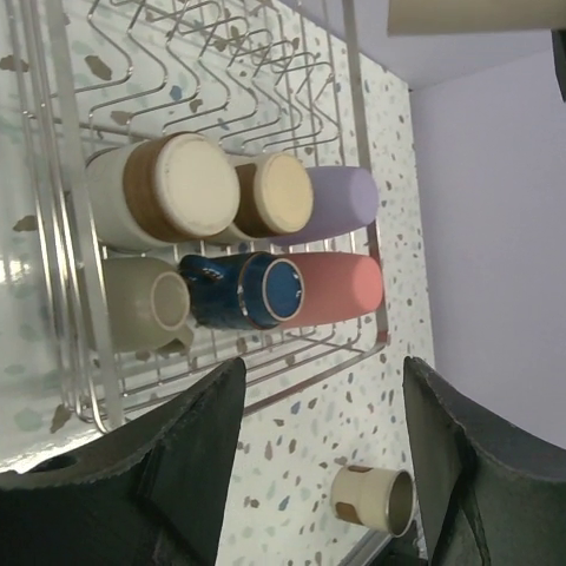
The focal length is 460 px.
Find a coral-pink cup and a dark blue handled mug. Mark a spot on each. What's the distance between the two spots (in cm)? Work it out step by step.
Coral-pink cup: at (341, 282), depth ≈ 41.0 cm
Dark blue handled mug: at (244, 291), depth ≈ 34.8 cm
Difference in the image plane ≈ 7.2 cm
Depth difference = 41.0 - 34.8 = 6.2 cm
Total distance = √(difference in the image plane² + depth difference²) = √(7.2² + 6.2²) = 9.5 cm
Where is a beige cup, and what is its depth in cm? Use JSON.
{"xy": [373, 498], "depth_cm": 54.8}
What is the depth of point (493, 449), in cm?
7.6
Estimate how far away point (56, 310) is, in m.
0.319
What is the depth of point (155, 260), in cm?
30.6
